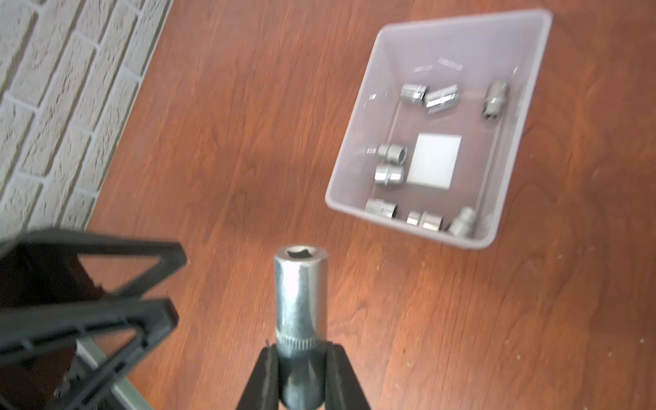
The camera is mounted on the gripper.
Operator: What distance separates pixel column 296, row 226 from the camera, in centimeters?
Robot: Roughly 30.2 cm from the viewpoint.
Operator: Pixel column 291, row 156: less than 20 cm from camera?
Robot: no
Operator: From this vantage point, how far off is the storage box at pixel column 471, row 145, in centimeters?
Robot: Somewhere near 24.8 cm.
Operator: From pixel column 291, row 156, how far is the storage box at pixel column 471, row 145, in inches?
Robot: About 7.4 in apart.
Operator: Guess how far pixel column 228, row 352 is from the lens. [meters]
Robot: I'd estimate 0.294 m.
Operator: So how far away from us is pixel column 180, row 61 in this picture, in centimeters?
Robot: Estimated at 50.8 cm.
